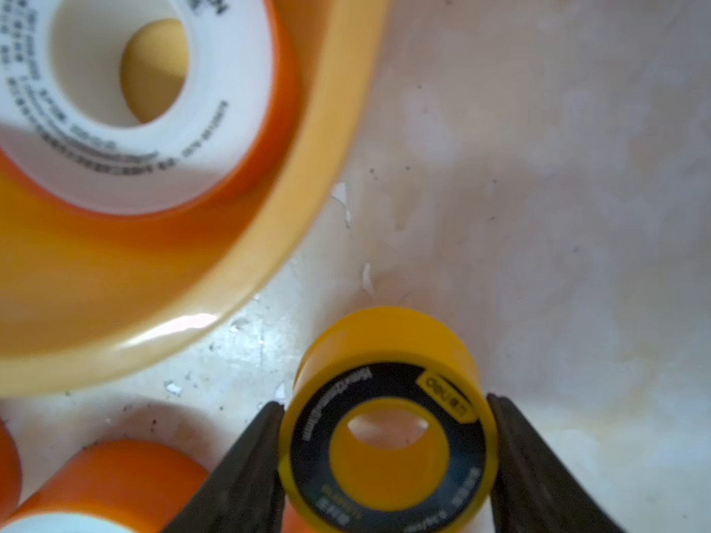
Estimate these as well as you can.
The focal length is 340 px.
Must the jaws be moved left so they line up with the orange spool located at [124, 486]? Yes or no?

yes

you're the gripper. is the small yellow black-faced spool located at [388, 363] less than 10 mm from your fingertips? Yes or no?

no

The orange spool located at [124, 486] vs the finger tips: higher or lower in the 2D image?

lower

